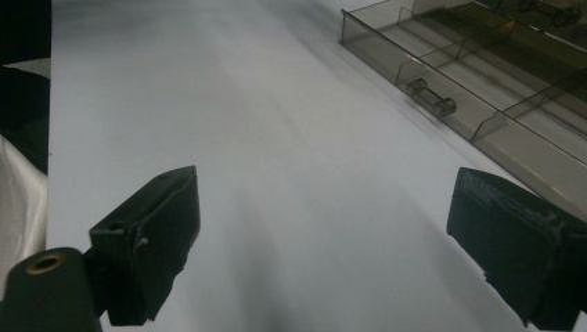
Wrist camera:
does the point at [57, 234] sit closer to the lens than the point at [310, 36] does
yes

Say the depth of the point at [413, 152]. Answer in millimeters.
approximately 189mm

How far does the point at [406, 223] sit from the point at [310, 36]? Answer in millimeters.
approximately 204mm

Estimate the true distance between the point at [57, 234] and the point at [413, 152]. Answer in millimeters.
approximately 207mm

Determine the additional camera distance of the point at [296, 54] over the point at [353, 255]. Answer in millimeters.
approximately 118mm

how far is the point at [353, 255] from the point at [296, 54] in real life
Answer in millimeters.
approximately 186mm

